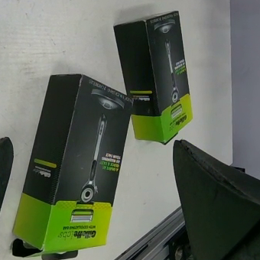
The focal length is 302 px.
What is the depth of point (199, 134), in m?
0.662
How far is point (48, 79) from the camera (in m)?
0.353
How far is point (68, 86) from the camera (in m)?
0.327
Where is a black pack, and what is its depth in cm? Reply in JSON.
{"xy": [79, 152], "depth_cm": 32.1}
